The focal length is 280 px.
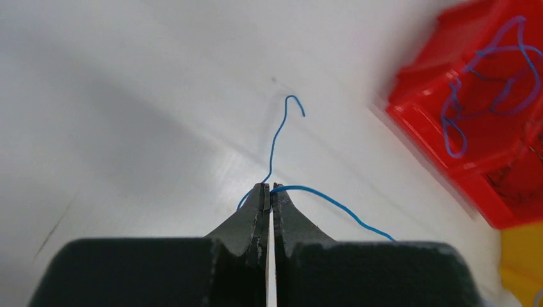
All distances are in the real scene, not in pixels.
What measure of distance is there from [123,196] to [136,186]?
0.012m

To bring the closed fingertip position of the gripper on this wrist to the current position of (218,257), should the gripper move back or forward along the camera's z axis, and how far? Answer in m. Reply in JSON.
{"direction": "back", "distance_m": 0.114}

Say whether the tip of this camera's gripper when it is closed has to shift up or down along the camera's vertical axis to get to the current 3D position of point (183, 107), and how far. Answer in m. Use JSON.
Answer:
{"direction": "up", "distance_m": 0.063}

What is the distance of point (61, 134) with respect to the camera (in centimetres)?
21.5

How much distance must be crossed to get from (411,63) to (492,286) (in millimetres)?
354

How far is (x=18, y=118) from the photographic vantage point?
0.206m

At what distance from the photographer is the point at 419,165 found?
340 millimetres

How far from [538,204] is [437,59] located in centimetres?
23.0

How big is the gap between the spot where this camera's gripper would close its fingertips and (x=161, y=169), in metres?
0.132

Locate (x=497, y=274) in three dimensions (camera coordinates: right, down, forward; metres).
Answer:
(0.340, 0.175, 0.406)

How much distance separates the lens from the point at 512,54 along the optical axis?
0.311 meters

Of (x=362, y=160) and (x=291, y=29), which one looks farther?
(x=362, y=160)

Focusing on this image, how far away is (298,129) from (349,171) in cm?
7.8

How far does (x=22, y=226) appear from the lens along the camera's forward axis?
0.211m

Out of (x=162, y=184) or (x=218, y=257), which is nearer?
(x=218, y=257)

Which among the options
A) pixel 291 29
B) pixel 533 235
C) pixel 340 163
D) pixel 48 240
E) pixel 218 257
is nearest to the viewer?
pixel 218 257

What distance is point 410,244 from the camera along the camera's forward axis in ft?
0.106

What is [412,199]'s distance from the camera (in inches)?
13.39

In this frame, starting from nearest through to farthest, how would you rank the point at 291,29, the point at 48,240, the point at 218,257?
the point at 218,257
the point at 48,240
the point at 291,29

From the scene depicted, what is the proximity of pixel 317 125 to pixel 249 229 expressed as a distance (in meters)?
0.220

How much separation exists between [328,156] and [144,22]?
21.3 centimetres

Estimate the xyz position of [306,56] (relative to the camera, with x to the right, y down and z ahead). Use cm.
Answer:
(3.6, -10.4, 28.1)

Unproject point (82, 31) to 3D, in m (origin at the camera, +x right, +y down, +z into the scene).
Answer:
(-0.149, -0.101, 0.216)

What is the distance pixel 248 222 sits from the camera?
0.090 m

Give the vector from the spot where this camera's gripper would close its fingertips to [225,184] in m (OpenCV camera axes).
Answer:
(-0.042, 0.007, 0.111)

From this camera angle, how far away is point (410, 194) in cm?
33.8
